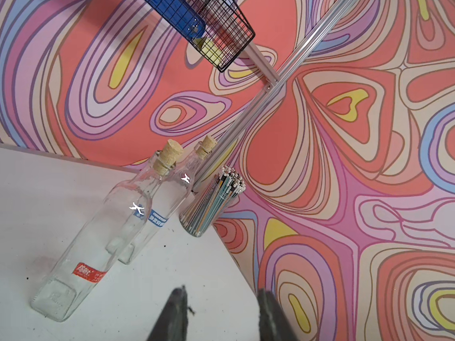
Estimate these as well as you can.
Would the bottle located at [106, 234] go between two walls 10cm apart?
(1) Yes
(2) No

1

